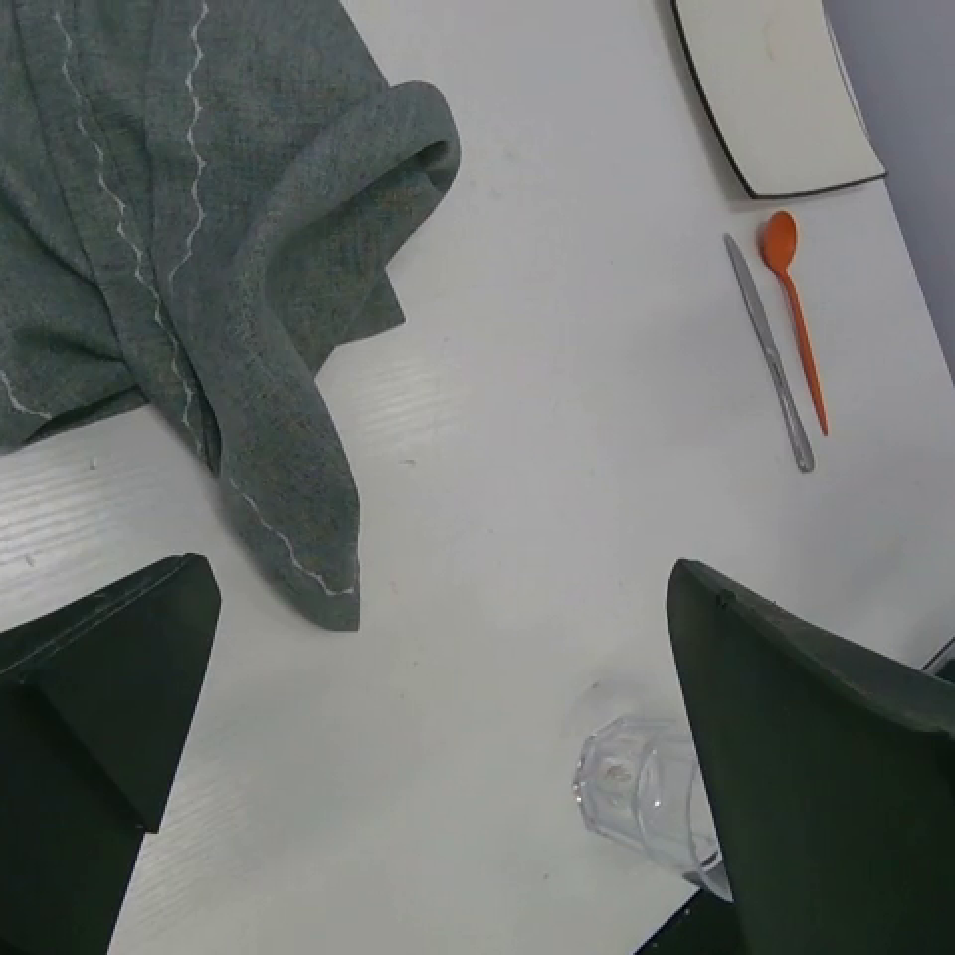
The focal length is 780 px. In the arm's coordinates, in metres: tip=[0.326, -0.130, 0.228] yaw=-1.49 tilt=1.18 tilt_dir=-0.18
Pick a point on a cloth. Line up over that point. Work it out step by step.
Cloth: pixel (120, 203)
Going straight down, the gripper lands at: (182, 614)
Offset right in the picture ≈ -0.045 m
Offset up in the picture ≈ 0.174 m
Picture right, in the arm's axes = (cos(yaw), sin(yaw)) = (cos(-1.49), sin(-1.49)) = (0.081, -0.997)
Picture up, in the arm's axes = (-sin(yaw), cos(yaw)) = (0.997, 0.081)
Move = offset right · picture right + offset up · picture up = -0.045 · (0.081, -0.997) + 0.174 · (0.997, 0.081) = (0.170, 0.059) m
Goal = tip + move = (0.326, -0.130) + (0.170, 0.059) = (0.496, -0.071) m
Length of the move = √(0.170² + 0.059²) = 0.180 m
Lined up before the move (within 0.02 m)? 0.180 ≥ 0.02, so no
